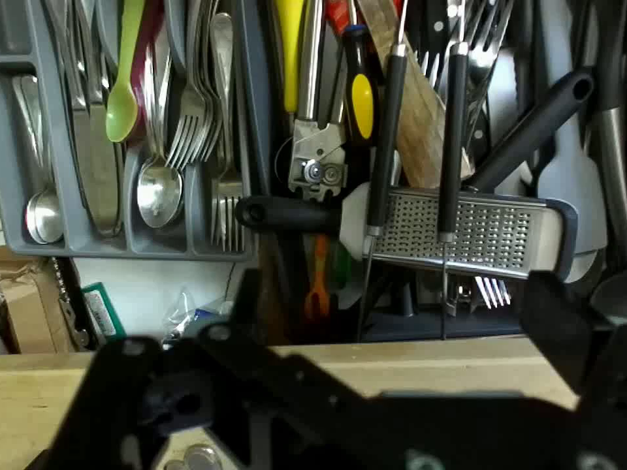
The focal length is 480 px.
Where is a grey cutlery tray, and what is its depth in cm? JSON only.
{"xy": [96, 247], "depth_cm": 48.2}
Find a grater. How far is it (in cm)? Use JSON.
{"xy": [469, 229], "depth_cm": 37.5}
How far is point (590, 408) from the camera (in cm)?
8.2
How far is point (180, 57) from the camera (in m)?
0.415
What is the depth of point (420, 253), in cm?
38.9
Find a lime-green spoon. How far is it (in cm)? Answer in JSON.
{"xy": [123, 108], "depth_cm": 44.2}
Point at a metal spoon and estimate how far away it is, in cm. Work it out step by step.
Position in the image: (160, 195)
Edges: (159, 31), (159, 227)
Apparent size = 227 - 31 = 196 px
Physical size: about 17.6 cm
Depth = focal length * physical size / apparent size = 480 * 17.6 / 196 = 43.1 cm
